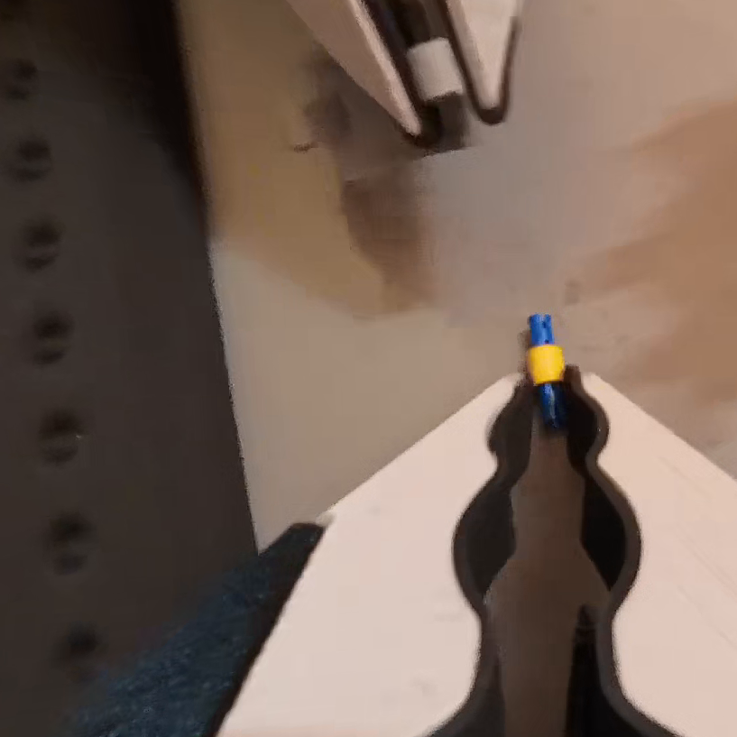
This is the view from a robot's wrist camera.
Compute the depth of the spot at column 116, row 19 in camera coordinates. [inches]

8.0

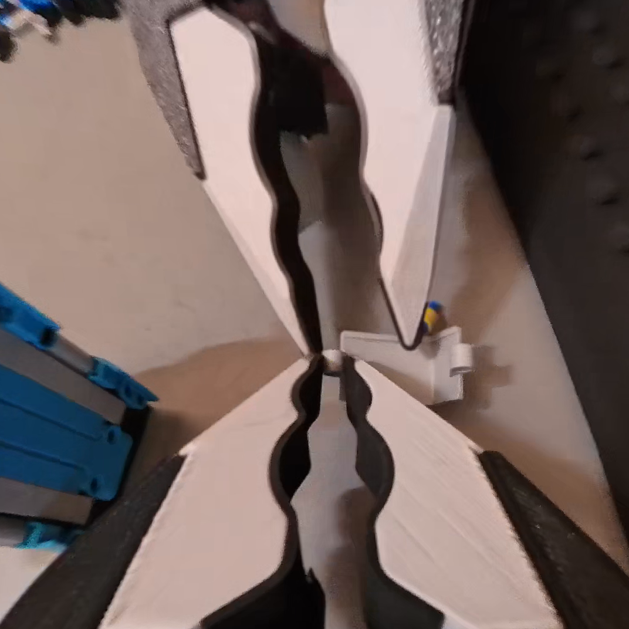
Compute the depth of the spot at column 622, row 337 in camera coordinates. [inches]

5.9

